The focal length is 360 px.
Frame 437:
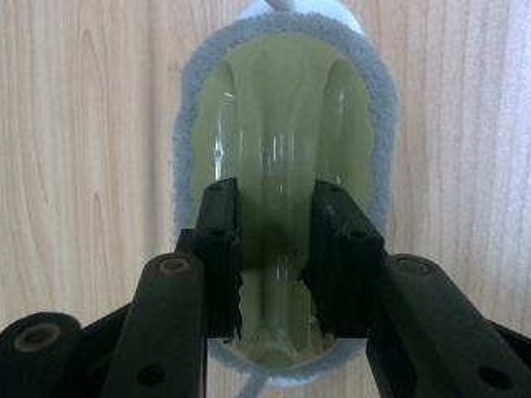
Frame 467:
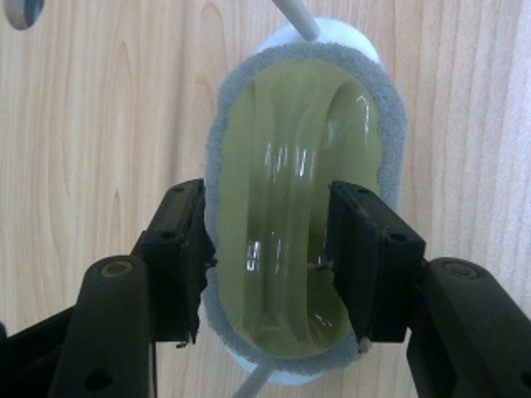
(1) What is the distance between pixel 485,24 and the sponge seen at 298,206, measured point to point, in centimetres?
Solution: My estimate is 12.7 cm.
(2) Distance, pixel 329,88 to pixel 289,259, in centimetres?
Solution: Best guess: 5.1 cm.
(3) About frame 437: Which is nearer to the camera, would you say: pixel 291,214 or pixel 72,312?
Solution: Looks like pixel 291,214.
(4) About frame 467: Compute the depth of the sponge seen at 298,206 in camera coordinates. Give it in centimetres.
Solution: I'd say 9.9 cm.
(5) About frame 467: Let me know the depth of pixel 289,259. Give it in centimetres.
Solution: Looks like 9.9 cm.
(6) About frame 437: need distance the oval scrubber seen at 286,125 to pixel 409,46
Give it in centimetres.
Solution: Roughly 8.7 cm in a straight line.
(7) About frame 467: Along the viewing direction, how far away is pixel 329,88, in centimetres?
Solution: It's about 10.7 cm away.
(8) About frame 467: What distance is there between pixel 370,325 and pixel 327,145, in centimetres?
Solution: Just about 5.6 cm.
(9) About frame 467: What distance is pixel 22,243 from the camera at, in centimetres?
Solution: About 27.7 cm.
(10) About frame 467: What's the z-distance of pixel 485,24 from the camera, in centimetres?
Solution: It's roughly 15.9 cm from the lens.
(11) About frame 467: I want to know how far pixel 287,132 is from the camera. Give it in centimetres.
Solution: The camera is 9.9 cm from pixel 287,132.
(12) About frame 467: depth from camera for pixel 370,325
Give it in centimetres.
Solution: 8.0 cm from the camera.
